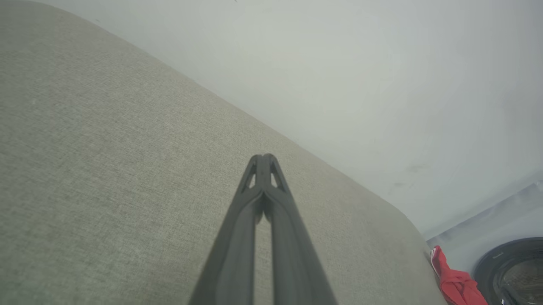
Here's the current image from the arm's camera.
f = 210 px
Between the spot at pixel 434,83 and the spot at pixel 395,155, the one closer to the camera is the spot at pixel 434,83.
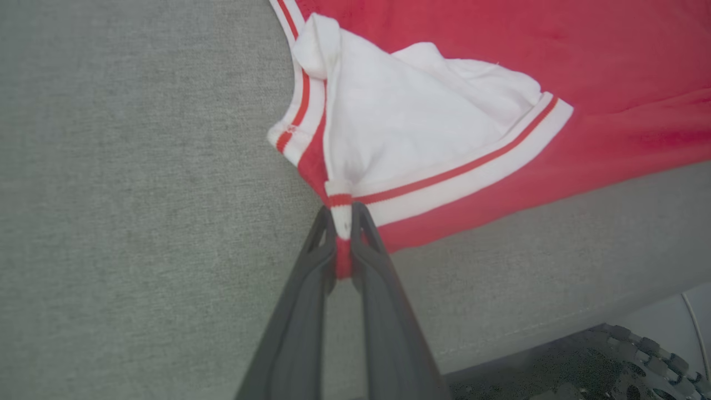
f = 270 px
Between the spot at pixel 181,211 and the spot at pixel 509,210, the one closer to the camera is the spot at pixel 181,211.
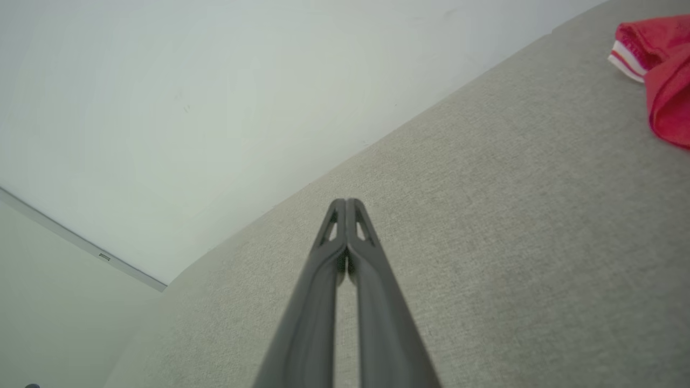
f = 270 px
Between the spot at pixel 56,19 and the spot at pixel 394,201, the one closer to the camera is the spot at pixel 394,201.
